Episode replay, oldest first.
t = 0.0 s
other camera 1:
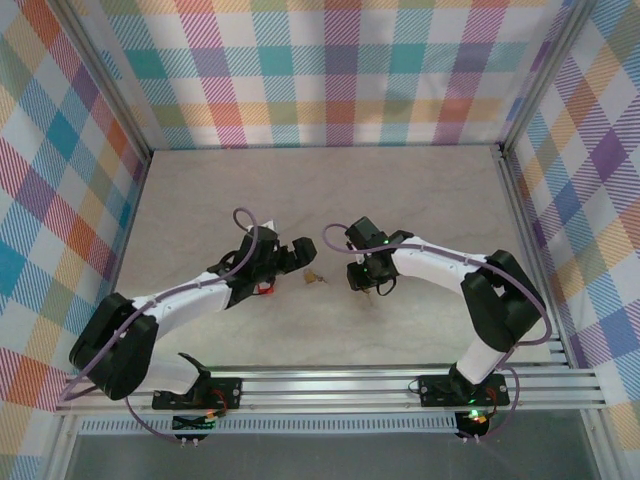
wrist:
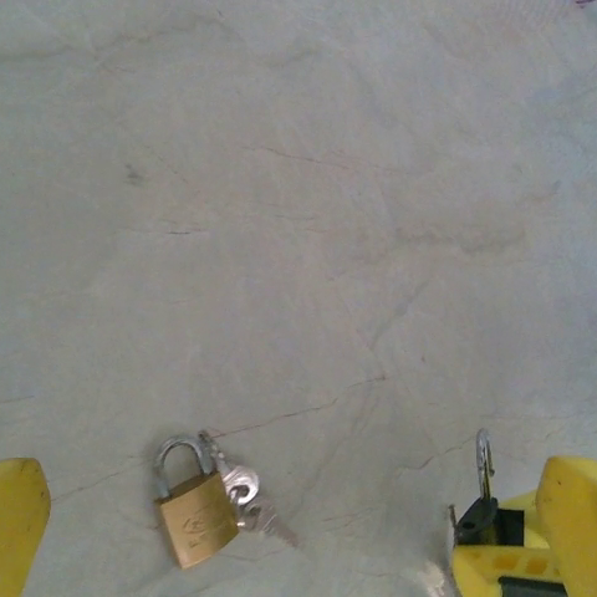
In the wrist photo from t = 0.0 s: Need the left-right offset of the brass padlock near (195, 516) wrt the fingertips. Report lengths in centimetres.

3 cm to the left

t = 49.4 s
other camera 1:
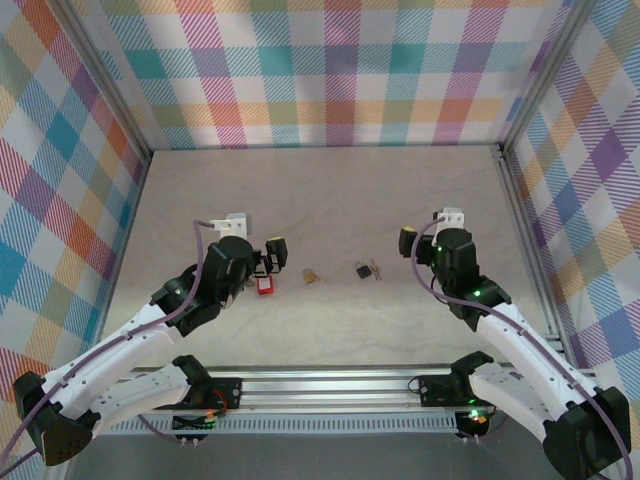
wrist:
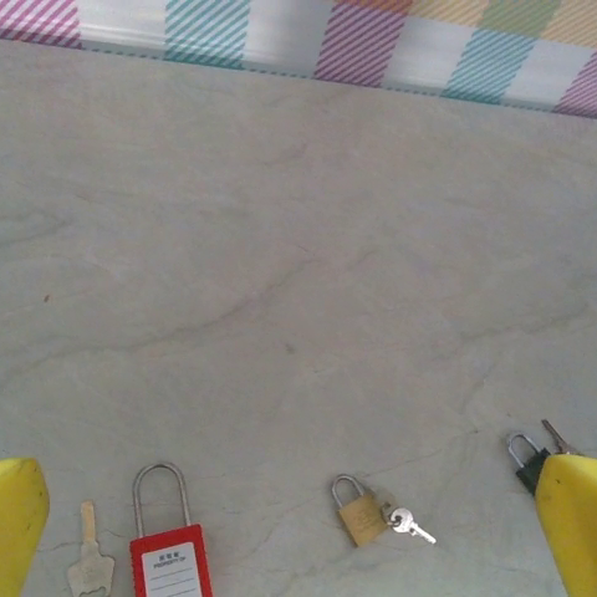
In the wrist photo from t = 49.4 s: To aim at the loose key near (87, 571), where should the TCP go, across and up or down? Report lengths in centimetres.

11 cm to the left; 18 cm down

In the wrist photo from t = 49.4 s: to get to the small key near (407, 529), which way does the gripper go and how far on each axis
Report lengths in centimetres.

8 cm to the right; 20 cm down; 15 cm forward

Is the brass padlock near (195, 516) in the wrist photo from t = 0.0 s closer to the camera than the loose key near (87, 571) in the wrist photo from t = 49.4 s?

yes

